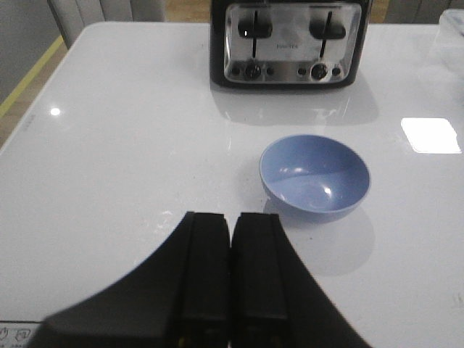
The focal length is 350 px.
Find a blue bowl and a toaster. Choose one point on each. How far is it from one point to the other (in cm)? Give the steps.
Blue bowl: pixel (315, 177), depth: about 49.3 cm
Toaster: pixel (284, 43), depth: about 59.3 cm
Difference in the image plane: about 21.9 cm
Depth difference = 59.3 - 49.3 = 10.0 cm
Straight-line distance = sqrt(difference in the image plane^2 + depth difference^2) = sqrt(21.9^2 + 10.0^2) = 24.1 cm
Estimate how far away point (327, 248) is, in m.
0.423
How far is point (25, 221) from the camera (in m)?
0.448
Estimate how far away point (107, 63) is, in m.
0.724
